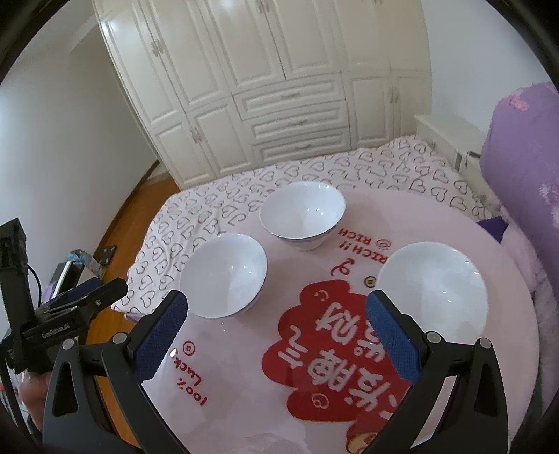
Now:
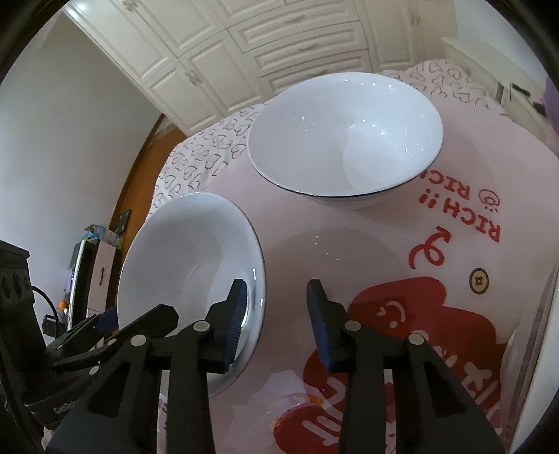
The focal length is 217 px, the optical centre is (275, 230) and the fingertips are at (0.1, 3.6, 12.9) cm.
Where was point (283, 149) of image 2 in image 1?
[276, 219]
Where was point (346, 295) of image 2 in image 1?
[298, 287]
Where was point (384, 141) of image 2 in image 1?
[322, 217]
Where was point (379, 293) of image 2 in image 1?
[315, 286]
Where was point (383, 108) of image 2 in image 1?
[325, 201]
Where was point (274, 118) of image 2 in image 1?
[272, 201]
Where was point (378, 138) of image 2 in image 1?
[320, 216]
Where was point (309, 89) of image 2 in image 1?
[290, 189]
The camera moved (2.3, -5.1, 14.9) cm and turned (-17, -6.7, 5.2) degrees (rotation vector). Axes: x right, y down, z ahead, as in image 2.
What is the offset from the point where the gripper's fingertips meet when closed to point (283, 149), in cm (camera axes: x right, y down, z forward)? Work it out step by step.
In image 1: (276, 219)
Lens distortion: too large to triangulate
Estimated depth ≈ 13.0 cm
Right of the camera ≈ 0.5 cm
Down from the camera ≈ -5.1 cm
Offset = (right, down, depth) - fingertips = (0.5, -5.1, 13.0) - (0.1, 3.6, 12.9) = (0.4, -8.7, 0.1) cm
Between the fingers? no
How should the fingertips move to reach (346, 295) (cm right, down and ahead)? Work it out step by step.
In image 1: (298, 287)
Lens distortion: small
Corrected for the turn = (298, 287) rotated by (17, 6.7, -5.2) degrees = (325, 218)
Disparity in y = 218 - 295 = -77 px
Pixels from centre = 218 - 230 = -12 px
Depth = (focal length · move down - pixels from centre · move ahead) / disparity = (217 · (-5.1) - (-12) · 14.9) / (-77) = (-1106.7 - (-178.8)) / (-77) = -927.9 / (-77) = 12.1 cm
Right of the camera ≈ 4.3 cm
Down from the camera ≈ 3.9 cm
Offset = (right, down, depth) - fingertips = (4.3, 3.9, 12.1) - (0.1, 3.6, 12.9) = (4.2, 0.3, -0.8) cm
Between the fingers? maybe
